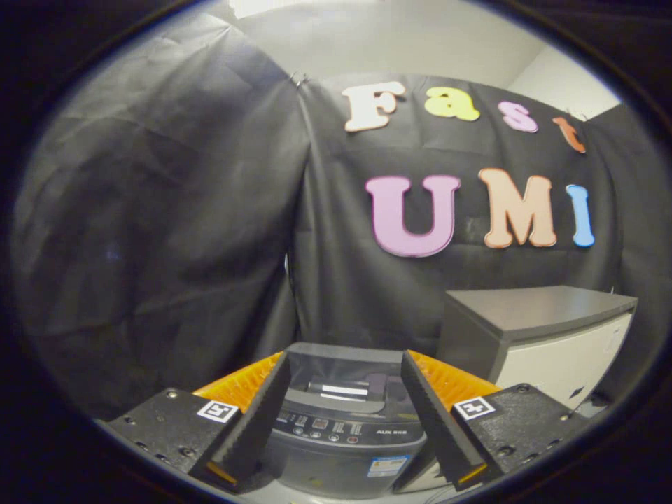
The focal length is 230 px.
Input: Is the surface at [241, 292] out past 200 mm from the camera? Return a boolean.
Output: true
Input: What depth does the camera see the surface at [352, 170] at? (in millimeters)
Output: The surface at [352, 170] sits about 761 mm away.
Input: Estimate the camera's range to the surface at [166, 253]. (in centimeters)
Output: Estimated at 34.5 cm.
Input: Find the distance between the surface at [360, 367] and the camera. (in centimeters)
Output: It's 50.1 cm away.
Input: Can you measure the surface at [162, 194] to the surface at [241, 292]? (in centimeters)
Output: Best guess: 33.5 cm.
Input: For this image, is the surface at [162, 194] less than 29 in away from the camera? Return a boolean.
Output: true
